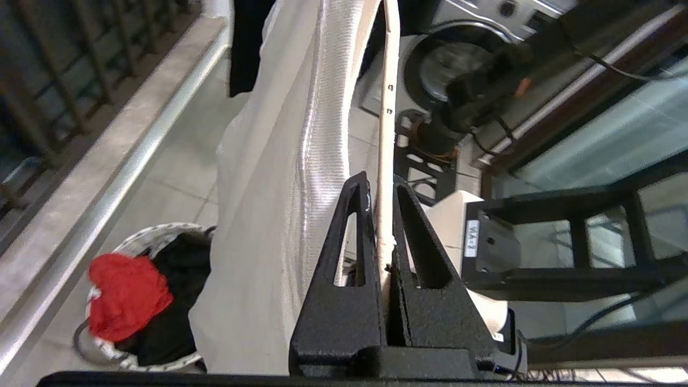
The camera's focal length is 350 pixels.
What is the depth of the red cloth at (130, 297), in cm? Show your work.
Physical size ≈ 17.9 cm
Edge pixels: (130, 257), (130, 335)
Size in pixels = 335 - 257 = 78 px
Depth = focal length × physical size / size in pixels = 350 × 17.9 / 78 = 80.3 cm
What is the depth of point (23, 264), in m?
0.84
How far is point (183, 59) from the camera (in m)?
1.17
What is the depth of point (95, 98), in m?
0.99
